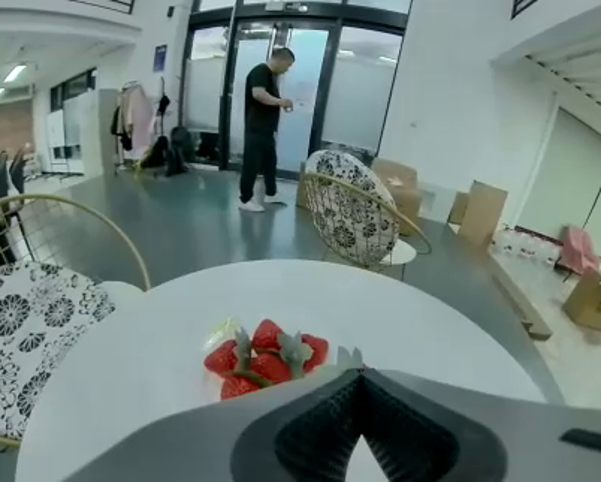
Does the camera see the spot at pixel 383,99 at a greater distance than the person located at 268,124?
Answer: yep
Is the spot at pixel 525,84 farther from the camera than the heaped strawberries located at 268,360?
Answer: yep
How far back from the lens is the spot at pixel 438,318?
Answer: Looking through the camera, the spot at pixel 438,318 is about 0.24m away.
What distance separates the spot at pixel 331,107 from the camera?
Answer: From the lens, the spot at pixel 331,107 is about 3.07m away.
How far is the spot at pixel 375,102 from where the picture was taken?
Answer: The distance from the camera to the spot at pixel 375,102 is 2.85m.
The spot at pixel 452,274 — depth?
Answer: Relative to the camera, the spot at pixel 452,274 sits at a depth of 1.68m.
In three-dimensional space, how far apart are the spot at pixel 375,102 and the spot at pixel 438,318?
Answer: The actual distance between the spot at pixel 375,102 and the spot at pixel 438,318 is close to 3.44m.
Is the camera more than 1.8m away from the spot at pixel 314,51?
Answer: yep
